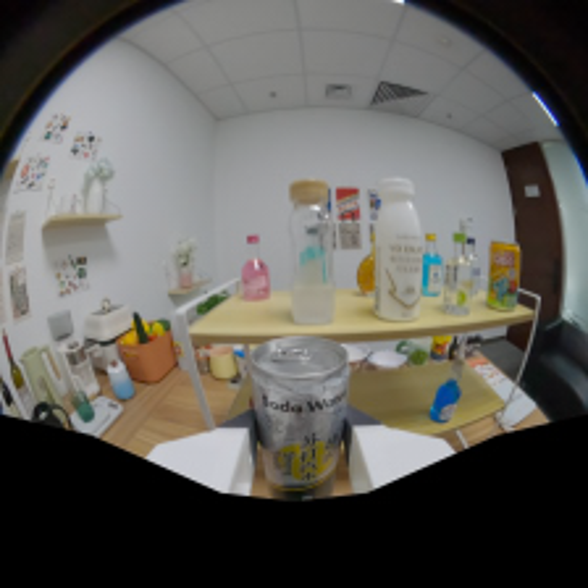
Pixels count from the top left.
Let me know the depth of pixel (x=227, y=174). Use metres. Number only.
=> 1.892
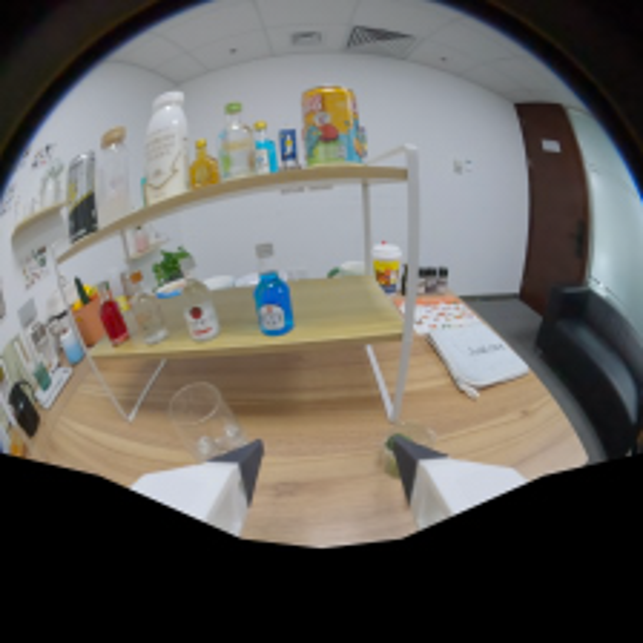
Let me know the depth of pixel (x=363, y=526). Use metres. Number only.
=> 0.208
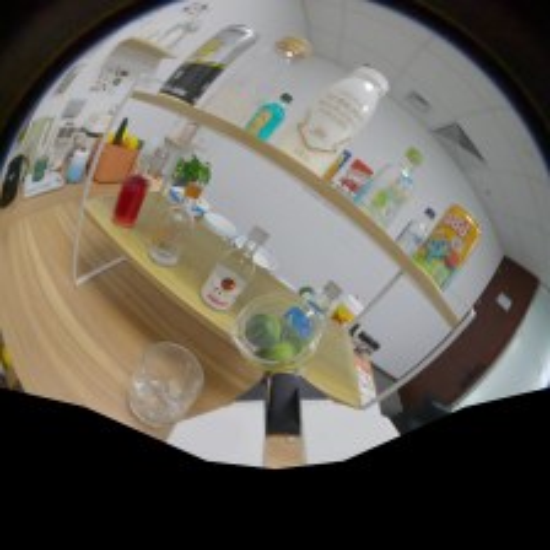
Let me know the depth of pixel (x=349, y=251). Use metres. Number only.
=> 1.972
